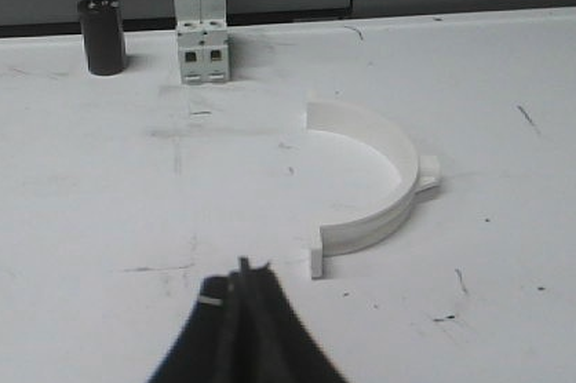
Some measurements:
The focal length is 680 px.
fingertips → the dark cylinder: 0.391 metres
